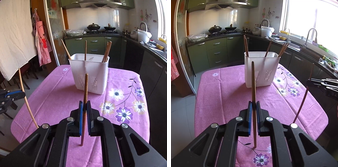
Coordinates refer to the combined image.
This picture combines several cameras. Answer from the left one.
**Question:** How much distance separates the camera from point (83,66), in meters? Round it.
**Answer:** 0.27 m from the camera.

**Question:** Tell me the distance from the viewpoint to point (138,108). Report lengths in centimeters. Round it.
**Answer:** 26 cm, roughly.

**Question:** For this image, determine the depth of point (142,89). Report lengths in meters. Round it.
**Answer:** That's 0.32 m.

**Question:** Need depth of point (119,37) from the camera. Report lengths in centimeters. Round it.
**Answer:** I'd estimate 140 cm.

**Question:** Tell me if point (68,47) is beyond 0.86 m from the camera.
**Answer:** Yes

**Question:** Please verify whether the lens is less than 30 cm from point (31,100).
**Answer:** No

